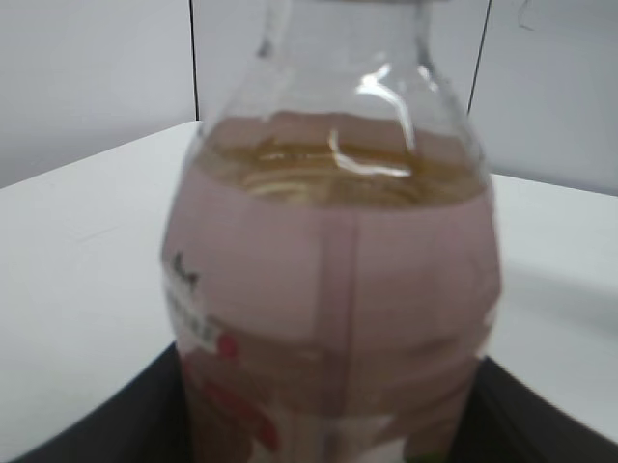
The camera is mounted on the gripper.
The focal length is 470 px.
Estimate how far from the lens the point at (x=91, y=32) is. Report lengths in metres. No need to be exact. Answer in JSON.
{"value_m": 0.52}
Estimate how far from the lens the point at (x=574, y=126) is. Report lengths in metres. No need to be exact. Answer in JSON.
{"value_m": 0.47}
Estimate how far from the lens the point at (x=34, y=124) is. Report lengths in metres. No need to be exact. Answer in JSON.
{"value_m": 0.50}
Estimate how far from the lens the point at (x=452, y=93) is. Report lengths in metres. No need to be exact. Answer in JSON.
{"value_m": 0.51}
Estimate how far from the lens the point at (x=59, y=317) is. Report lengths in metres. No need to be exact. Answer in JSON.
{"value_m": 0.28}
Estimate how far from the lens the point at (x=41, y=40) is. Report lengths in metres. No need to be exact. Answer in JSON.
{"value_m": 0.48}
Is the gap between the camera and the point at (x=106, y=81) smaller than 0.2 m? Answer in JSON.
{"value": false}
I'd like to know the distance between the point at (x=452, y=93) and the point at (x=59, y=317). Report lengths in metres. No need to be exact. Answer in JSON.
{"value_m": 0.42}
